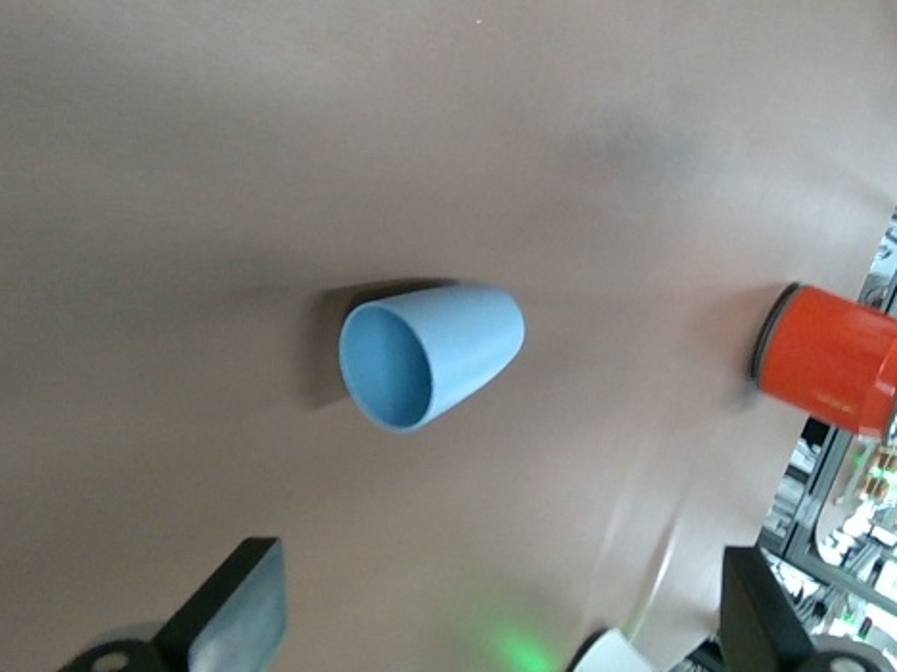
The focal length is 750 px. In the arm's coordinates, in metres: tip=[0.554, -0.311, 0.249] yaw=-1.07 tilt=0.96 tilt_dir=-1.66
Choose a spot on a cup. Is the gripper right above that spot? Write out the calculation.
Cup: at (414, 374)
Spot straight below the gripper: (53, 252)
Gap right in the image ~ 0.151 m
Gap up in the image ~ -0.139 m
Image right, in the arm's axes = (cos(yaw), sin(yaw)) = (cos(-1.07), sin(-1.07)) = (0.480, -0.877)
Image up, in the arm's axes = (-sin(yaw), cos(yaw)) = (0.877, 0.480)
Move = gap right * image right + gap up * image up = 0.151 * (0.480, -0.877) + (-0.139) * (0.877, 0.480) = (-0.049, -0.199) m
New position = tip + move = (0.554, -0.311) + (-0.049, -0.199) = (0.505, -0.510) m
Length of the move = sqrt((-0.049)**2 + (-0.199)**2) = 0.205 m
Lined up (within 0.02 m)? 0.205 >= 0.02, so no
